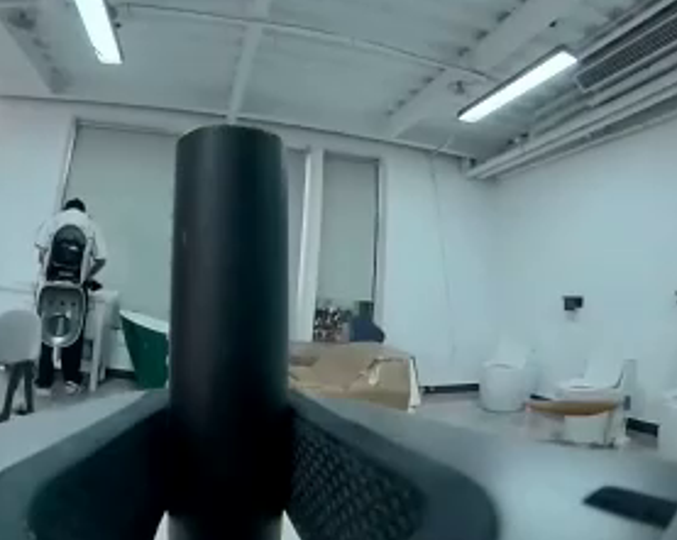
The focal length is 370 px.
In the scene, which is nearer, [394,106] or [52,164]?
[52,164]

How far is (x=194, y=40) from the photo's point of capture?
95.91 inches

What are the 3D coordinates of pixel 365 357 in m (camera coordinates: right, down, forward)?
(0.186, 0.580, 2.543)

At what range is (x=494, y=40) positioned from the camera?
248.0cm

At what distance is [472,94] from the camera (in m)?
3.372

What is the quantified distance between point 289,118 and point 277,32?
1.200 m

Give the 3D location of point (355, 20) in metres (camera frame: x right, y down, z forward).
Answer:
(0.219, -1.777, 2.386)

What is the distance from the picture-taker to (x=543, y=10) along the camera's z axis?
6.765ft

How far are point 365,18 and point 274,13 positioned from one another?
660mm

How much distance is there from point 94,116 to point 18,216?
1.322 metres

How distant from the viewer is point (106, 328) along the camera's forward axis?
2887 mm

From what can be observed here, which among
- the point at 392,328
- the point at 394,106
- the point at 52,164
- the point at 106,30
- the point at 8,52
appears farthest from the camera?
the point at 392,328

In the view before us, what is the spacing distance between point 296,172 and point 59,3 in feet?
9.377

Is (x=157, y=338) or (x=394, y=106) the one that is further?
(x=394, y=106)

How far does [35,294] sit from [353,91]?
337.6 centimetres

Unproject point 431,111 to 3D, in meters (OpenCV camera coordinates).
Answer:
(0.930, -1.454, 3.401)

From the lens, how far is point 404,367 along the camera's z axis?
8.314 ft

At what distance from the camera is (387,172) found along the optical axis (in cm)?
427.5

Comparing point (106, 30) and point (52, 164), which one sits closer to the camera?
point (106, 30)

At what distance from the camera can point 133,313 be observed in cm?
281.2

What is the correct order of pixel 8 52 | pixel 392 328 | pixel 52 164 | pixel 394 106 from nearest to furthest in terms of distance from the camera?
pixel 8 52
pixel 52 164
pixel 394 106
pixel 392 328

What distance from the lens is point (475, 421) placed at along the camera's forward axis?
3398 millimetres

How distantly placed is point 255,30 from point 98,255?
79.96 inches
